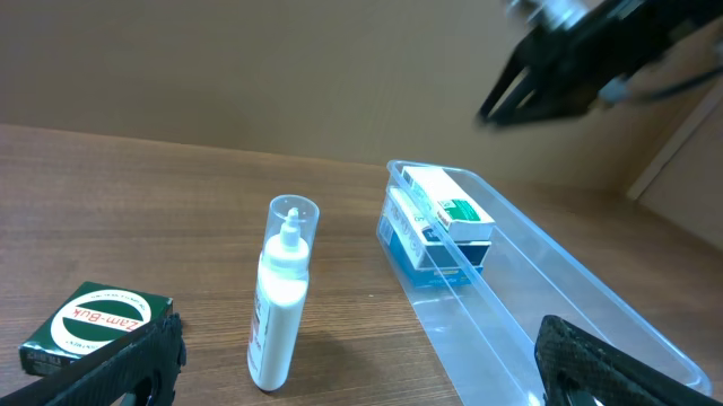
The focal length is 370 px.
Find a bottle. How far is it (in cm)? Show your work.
Location: (282, 281)
Edge pixels: (257, 289), (305, 297)
Size in pixels = √((305 − 257)² + (297 − 289)²) = 49 px
Actual size ≈ 2.9 cm
Depth = focal length × actual size / size in pixels = 370 × 2.9 / 49 = 21.9 cm
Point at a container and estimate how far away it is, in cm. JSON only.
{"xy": [480, 316], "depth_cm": 27.2}
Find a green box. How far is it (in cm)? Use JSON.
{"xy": [104, 310], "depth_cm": 25.3}
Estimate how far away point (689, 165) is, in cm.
84.3
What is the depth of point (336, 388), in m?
0.277
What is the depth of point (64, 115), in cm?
49.5
